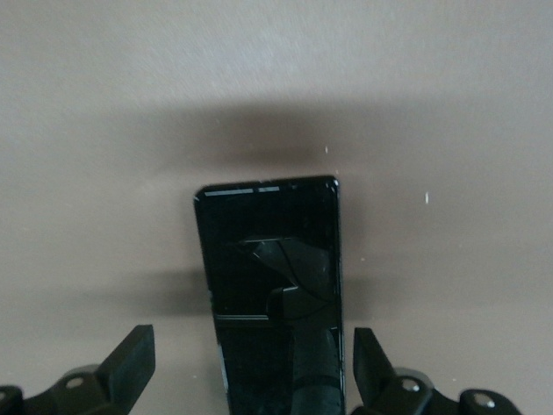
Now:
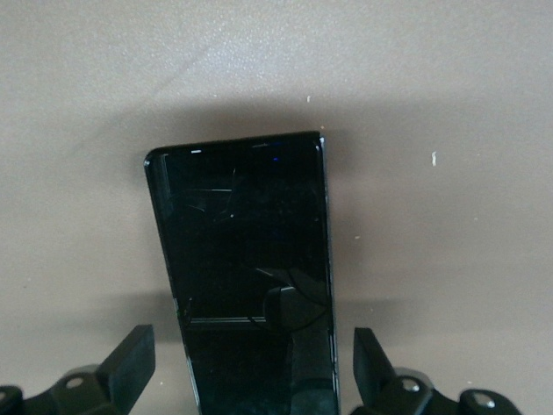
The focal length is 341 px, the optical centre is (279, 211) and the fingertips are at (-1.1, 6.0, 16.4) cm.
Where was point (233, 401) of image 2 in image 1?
[256, 391]
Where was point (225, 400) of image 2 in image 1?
[250, 389]
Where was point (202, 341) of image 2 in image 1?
[232, 338]
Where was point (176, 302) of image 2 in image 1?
[213, 306]
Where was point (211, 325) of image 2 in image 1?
[238, 323]
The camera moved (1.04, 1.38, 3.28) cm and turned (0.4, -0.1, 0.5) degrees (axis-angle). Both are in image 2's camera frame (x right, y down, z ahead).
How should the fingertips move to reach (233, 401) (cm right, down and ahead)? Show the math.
Match in image 1: (256, 391)
Lens distortion: small
Without the rotation = (256, 391) rotated by (-0.4, 0.1, -0.5) degrees = (258, 394)
Shift in x = 258 - 233 = 25 px
Pixels from centre = 258 - 279 = -21 px
Depth = (focal length · move right - pixels from centre · move ahead) / shift = (341 · 1.04 - (-21) · 3.28) / 25 = (354.64 - (-68.88)) / 25 = 423.52 / 25 = 16.9 cm
Right of the camera = (x - centre x) · depth / focal length = (233 - 279) · 16.9 / 341 = -2.3 cm
Down from the camera = (y - centre y) · depth / focal length = (401 - 211) · 16.9 / 341 = 9.4 cm
Offset = (right, down, depth) - fingertips = (-2.3, 9.4, 16.9) - (-1.1, 6.0, 16.4) = (-1.2, 3.4, 0.5) cm
Would the fingertips close on that exact spot? no
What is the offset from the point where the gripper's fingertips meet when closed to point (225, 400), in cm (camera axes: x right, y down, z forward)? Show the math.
Match in image 1: (250, 389)
Lens distortion: small
Without the rotation = (250, 389) rotated by (-0.4, 0.1, -0.5) degrees = (252, 392)
Shift in x = 252 - 225 = 27 px
Pixels from centre = 252 - 279 = -27 px
Depth = (focal length · move right - pixels from centre · move ahead) / shift = (341 · 1.04 - (-27) · 3.28) / 27 = (354.64 - (-88.56)) / 27 = 443.2 / 27 = 16.4 cm
Right of the camera = (x - centre x) · depth / focal length = (225 - 279) · 16.4 / 341 = -2.6 cm
Down from the camera = (y - centre y) · depth / focal length = (400 - 211) · 16.4 / 341 = 9.1 cm
Offset = (right, down, depth) - fingertips = (-2.6, 9.1, 16.4) - (-1.1, 6.0, 16.4) = (-1.5, 3.1, 0.0) cm
Would the fingertips close on that exact spot? no
